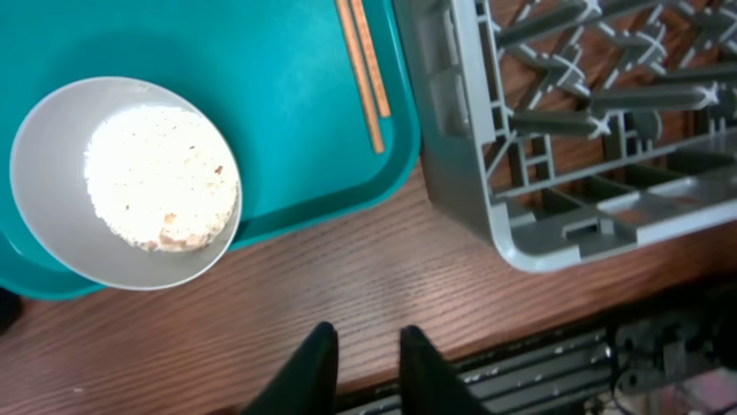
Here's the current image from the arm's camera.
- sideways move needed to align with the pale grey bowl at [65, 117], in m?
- About 0.166 m left, I think.
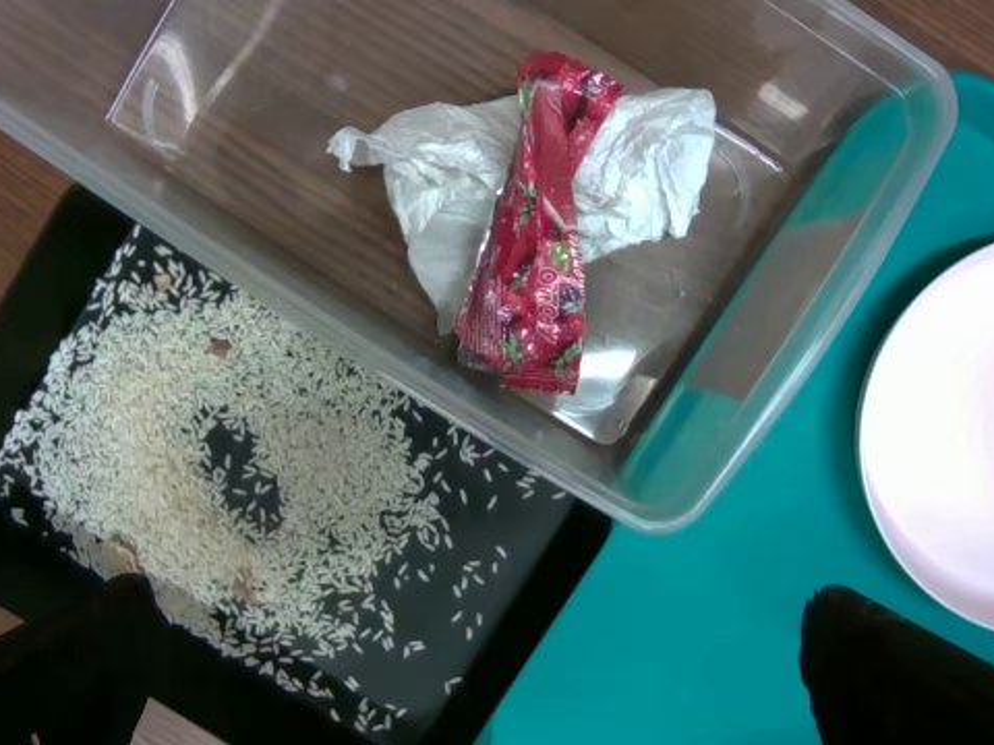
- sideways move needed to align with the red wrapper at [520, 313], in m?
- About 0.014 m right, I think.
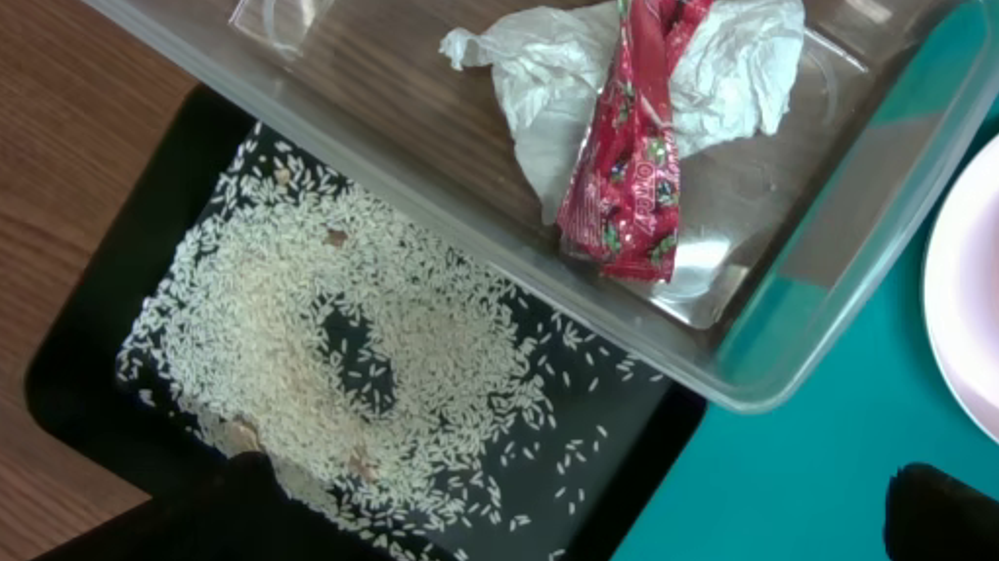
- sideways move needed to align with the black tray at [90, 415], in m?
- About 0.243 m left, I think.
